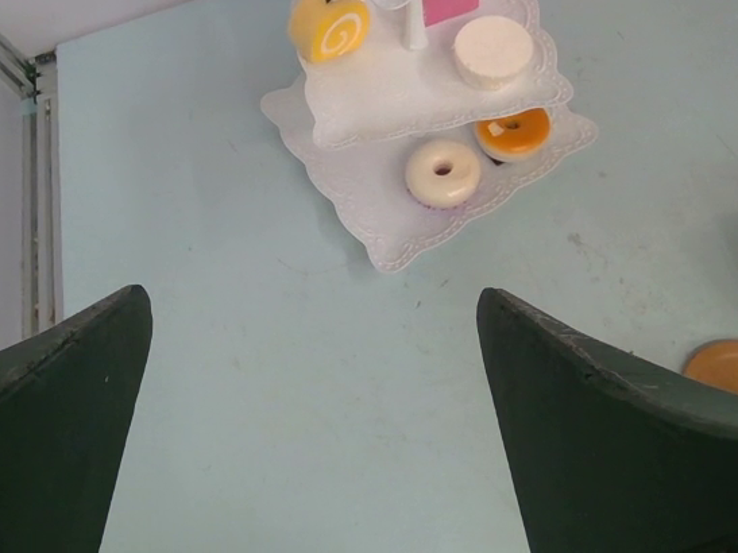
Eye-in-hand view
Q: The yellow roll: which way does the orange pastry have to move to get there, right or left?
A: left
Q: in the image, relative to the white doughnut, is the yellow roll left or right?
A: left
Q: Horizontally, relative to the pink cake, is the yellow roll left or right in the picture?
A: left
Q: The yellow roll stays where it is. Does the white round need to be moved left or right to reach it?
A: left
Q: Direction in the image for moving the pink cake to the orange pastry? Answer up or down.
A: down
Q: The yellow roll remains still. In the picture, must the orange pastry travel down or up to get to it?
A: up
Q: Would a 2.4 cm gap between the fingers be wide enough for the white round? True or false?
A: false
